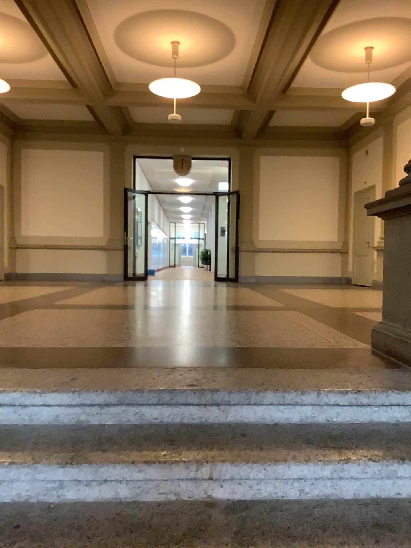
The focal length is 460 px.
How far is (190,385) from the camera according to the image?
197cm

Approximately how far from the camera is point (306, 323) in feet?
11.9

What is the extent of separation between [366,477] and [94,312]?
2887mm

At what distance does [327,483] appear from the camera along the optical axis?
1635 millimetres

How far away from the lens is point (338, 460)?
1633 millimetres

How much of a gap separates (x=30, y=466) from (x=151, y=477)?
424 mm

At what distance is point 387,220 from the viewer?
256 cm

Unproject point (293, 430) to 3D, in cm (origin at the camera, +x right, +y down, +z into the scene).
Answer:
(36, 66, 186)

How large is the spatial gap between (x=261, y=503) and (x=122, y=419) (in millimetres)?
653

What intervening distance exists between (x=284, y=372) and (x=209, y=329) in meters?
1.21

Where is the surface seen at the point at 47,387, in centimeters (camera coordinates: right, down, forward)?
(-67, 50, 193)

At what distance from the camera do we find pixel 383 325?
262 cm

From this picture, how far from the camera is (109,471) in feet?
5.21

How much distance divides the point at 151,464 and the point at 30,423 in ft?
1.96

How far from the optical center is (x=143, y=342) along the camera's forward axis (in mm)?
2875

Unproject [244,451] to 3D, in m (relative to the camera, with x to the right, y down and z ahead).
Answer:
(0.14, 0.67, 1.66)

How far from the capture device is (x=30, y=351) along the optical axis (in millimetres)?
2600

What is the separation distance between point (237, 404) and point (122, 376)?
0.54m
